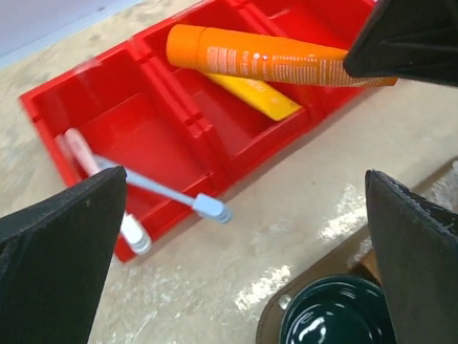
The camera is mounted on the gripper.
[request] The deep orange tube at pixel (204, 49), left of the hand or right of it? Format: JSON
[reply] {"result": "left"}
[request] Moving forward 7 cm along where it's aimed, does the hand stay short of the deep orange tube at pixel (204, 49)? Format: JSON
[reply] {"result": true}
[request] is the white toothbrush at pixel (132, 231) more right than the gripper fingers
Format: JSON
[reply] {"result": false}
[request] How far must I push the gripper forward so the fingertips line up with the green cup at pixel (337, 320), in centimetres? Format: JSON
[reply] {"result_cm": 0.9}
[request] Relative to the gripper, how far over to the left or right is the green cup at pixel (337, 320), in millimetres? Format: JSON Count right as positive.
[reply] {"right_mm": 64}
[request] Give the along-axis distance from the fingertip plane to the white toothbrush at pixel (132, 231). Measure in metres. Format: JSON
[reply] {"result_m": 0.071}
